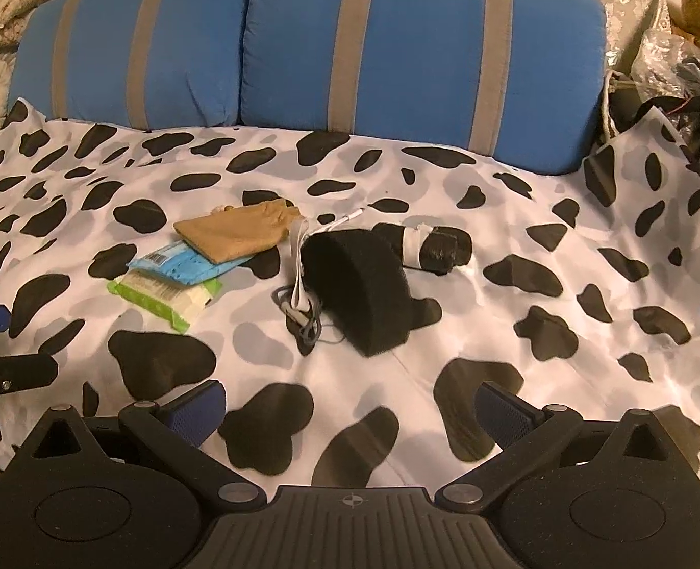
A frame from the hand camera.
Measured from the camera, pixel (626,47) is 18.8in away.
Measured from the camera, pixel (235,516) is 1.9in away.
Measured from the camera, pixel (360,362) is 11.4in away.
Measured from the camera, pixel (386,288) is 11.1in away.
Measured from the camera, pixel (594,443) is 2.9in away.
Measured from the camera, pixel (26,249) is 14.8in away.
